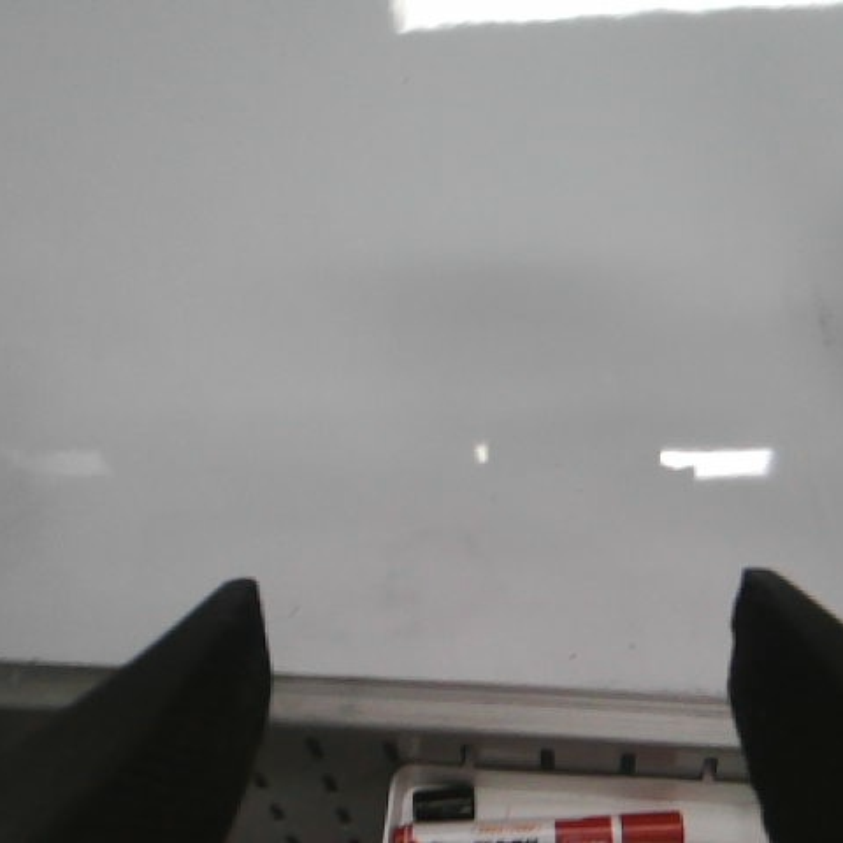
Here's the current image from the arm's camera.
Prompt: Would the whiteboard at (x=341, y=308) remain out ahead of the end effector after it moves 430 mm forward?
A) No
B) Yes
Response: A

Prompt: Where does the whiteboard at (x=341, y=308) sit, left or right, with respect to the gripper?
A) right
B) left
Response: B

